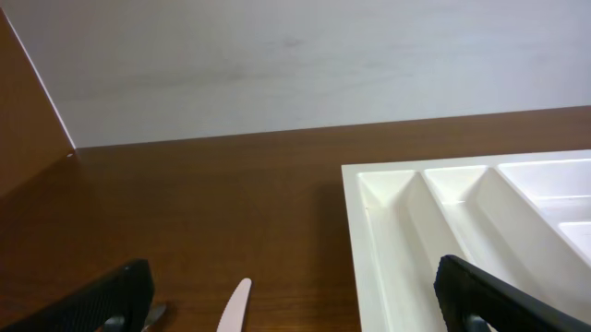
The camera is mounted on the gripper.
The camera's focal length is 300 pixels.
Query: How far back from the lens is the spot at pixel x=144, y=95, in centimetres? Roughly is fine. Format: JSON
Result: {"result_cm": 60}
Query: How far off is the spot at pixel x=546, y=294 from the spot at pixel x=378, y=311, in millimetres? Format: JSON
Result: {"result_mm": 163}
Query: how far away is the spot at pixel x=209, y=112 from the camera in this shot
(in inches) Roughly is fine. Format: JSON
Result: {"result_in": 24}
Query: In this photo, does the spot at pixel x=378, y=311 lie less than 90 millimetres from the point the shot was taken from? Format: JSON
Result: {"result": false}
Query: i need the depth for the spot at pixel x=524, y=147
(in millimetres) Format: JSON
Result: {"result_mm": 464}
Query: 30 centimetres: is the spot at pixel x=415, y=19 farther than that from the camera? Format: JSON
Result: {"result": true}
